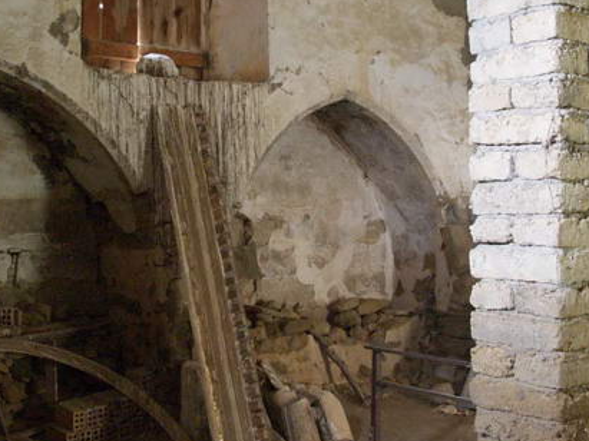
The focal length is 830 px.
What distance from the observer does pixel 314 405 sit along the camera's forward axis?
573cm

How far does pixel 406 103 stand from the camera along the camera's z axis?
6993mm

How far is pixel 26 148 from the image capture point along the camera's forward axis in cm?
625

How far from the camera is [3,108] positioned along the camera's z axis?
602 cm

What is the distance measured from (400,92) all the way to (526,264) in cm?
385

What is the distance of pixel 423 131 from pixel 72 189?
2966 mm

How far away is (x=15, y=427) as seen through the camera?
5641 mm

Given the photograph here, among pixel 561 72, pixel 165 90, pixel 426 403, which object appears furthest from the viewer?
pixel 426 403

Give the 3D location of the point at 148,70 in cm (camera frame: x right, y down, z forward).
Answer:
(-109, -112, 613)

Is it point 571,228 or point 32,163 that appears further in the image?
point 32,163

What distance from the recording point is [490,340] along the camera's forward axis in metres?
3.49

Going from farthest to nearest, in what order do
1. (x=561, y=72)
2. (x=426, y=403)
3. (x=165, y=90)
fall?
(x=426, y=403) > (x=165, y=90) > (x=561, y=72)

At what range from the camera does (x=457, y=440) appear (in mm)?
5942

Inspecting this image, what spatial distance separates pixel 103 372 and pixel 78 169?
1527mm

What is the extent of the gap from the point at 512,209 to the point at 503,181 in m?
0.12

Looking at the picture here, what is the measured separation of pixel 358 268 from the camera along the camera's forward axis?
786cm

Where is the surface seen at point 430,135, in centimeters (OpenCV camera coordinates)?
(118, -74, 713)

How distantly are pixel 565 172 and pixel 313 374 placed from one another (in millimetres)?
4153

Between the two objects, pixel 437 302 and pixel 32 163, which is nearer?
pixel 32 163

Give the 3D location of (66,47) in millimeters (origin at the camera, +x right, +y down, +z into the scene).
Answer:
(-1489, -1130, 5365)

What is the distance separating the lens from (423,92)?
23.2 feet

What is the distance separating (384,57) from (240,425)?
3320mm

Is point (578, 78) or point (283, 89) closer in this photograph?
point (578, 78)
